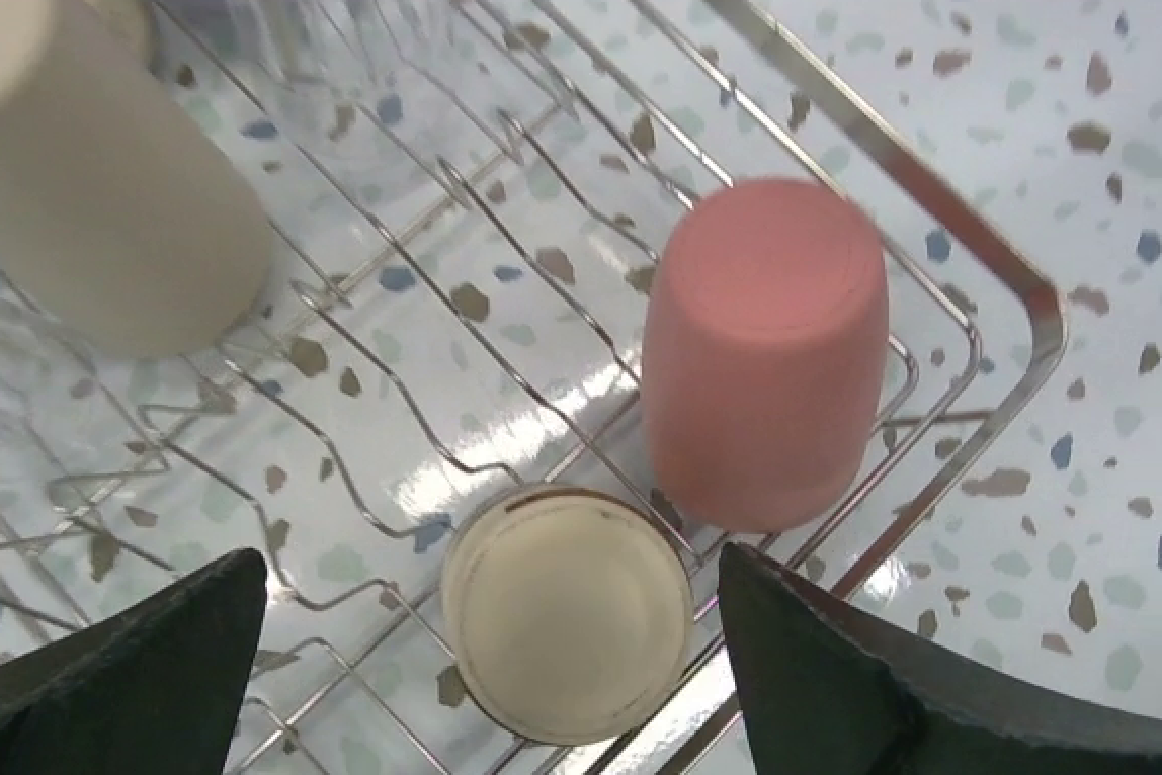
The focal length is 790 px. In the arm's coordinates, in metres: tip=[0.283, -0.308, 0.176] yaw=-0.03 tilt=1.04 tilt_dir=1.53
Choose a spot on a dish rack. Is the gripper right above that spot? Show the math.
Dish rack: at (436, 353)
Spot straight below the gripper: (496, 566)
Gap right in the picture ≈ -0.027 m
Gap up in the picture ≈ 0.090 m
Picture right, in the arm's axes = (cos(yaw), sin(yaw)) = (cos(-0.03), sin(-0.03)) = (1.000, -0.030)
Picture up, in the arm's axes = (-sin(yaw), cos(yaw)) = (0.030, 1.000)
Move = gap right · picture right + gap up · picture up = -0.027 · (1.000, -0.030) + 0.090 · (0.030, 1.000) = (-0.024, 0.091) m
Goal = tip + move = (0.283, -0.308) + (-0.024, 0.091) = (0.259, -0.217) m
Length of the move = √((-0.024)² + 0.091²) = 0.094 m
Lined up (within 0.02 m)? 0.094 ≥ 0.02, so no
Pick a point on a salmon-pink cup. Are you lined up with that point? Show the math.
Salmon-pink cup: at (764, 351)
Spot straight below the gripper: (496, 566)
Gap right in the picture ≈ 0.064 m
Gap up in the picture ≈ 0.050 m
Picture right, in the arm's axes = (cos(yaw), sin(yaw)) = (cos(-0.03), sin(-0.03)) = (1.000, -0.030)
Picture up, in the arm's axes = (-sin(yaw), cos(yaw)) = (0.030, 1.000)
Move = gap right · picture right + gap up · picture up = 0.064 · (1.000, -0.030) + 0.050 · (0.030, 1.000) = (0.066, 0.048) m
Goal = tip + move = (0.283, -0.308) + (0.066, 0.048) = (0.349, -0.260) m
Length of the move = √(0.066² + 0.048²) = 0.082 m
Lined up (within 0.02 m)? 0.082 ≥ 0.02, so no
